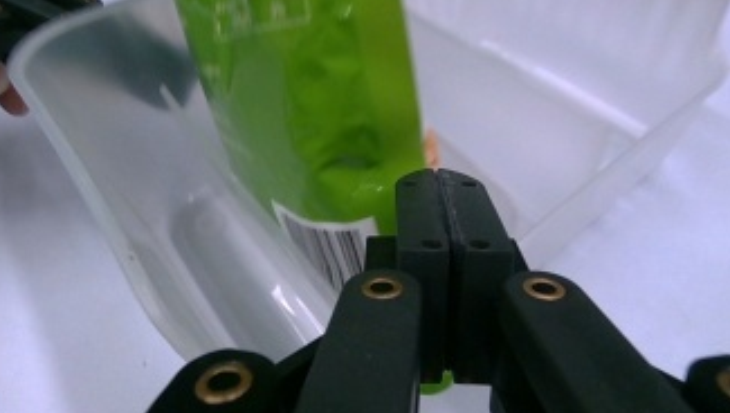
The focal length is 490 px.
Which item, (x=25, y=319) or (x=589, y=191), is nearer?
(x=589, y=191)

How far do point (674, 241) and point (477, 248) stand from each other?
0.16 meters

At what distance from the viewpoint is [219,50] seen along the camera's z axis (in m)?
0.14

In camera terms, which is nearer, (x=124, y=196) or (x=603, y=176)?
(x=603, y=176)

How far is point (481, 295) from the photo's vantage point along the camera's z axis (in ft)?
0.26

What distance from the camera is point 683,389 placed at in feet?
0.19

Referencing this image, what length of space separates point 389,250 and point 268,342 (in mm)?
111

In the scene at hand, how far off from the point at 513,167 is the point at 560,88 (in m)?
0.07

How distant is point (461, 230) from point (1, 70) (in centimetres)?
17.6

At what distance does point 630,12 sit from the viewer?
213mm

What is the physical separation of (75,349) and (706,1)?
0.28 meters

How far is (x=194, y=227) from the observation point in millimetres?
222

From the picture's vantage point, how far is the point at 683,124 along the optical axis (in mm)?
191

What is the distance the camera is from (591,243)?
0.20 metres

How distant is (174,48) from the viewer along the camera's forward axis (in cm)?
18.8

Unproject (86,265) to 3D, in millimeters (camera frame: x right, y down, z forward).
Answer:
(-119, 25, 217)

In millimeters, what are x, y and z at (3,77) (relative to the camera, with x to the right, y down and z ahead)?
(-126, -45, 176)

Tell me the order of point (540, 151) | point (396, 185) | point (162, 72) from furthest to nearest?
1. point (540, 151)
2. point (162, 72)
3. point (396, 185)

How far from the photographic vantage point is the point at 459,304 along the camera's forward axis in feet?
0.26

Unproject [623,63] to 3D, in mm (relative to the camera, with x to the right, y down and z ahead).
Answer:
(125, -69, 227)

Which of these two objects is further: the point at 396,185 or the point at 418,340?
the point at 396,185

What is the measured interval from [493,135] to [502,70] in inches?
2.26

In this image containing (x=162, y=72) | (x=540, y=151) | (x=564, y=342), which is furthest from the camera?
(x=540, y=151)
